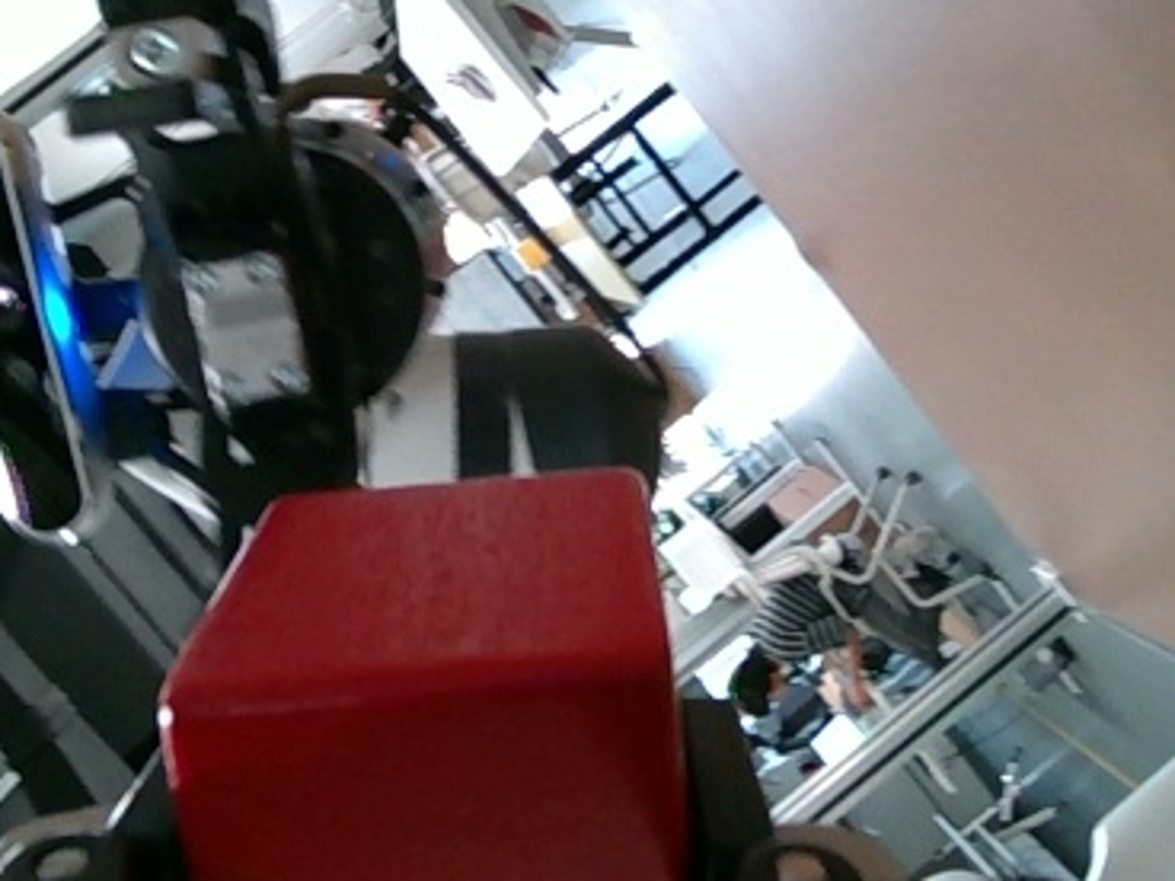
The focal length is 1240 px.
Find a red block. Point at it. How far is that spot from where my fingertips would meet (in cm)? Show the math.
Where the fingertips would meet: pixel (479, 757), depth: about 16.4 cm
Red block: pixel (419, 719), depth: about 11.6 cm
Forward = object depth - fingertip depth = 11.6 - 16.4 = -4.8 cm
Right of the fingertips: about -0.2 cm
Down from the fingertips: about -2.1 cm
Straight-line distance = sqrt(forward^2 + right^2 + down^2) = sqrt((-4.8)^2 + (-0.2)^2 + (-2.1)^2) = 5.2 cm
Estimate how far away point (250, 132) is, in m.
0.23
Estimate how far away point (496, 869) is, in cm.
12.0
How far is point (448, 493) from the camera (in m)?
0.16
